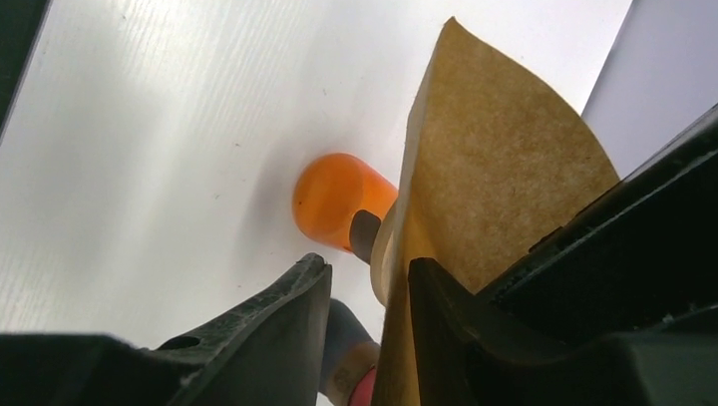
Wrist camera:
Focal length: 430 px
Where in the image do you see the filter, and how far from the camera (in mm)? Not visible? Then just say 'skip'.
Answer: [501, 159], 118 millimetres
How far away does the spot at pixel [14, 59] sit from the point where this was shot? Answer in a sentence.
Answer: It's roughly 247 millimetres from the lens.
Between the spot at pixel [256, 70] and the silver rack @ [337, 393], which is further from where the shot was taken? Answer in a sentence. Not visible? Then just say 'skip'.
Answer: skip
Judging from the image, how far is the spot at pixel [107, 199] from the spot at pixel [570, 167]? Tell me briefly.
Answer: ~294 millimetres
